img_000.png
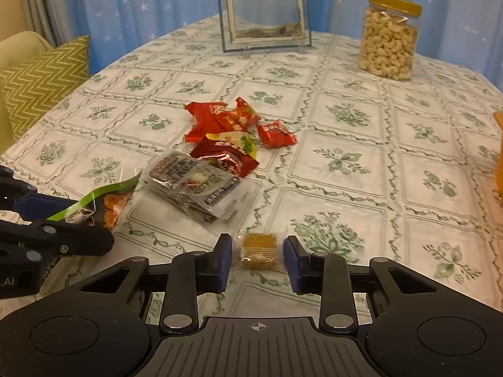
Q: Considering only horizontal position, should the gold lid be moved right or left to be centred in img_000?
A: left
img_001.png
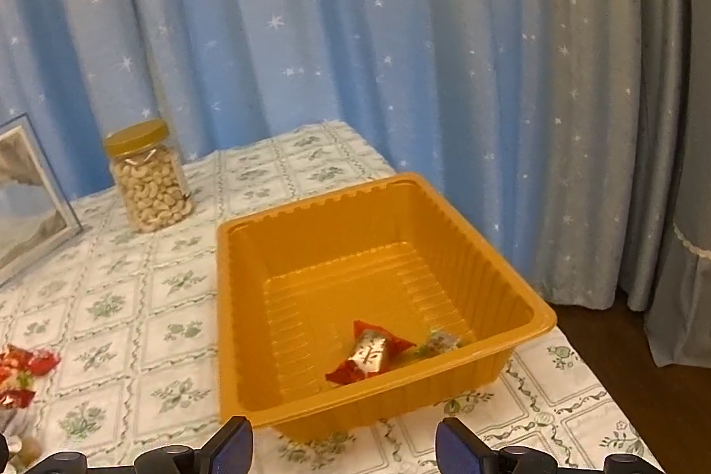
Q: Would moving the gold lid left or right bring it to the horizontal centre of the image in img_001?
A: right
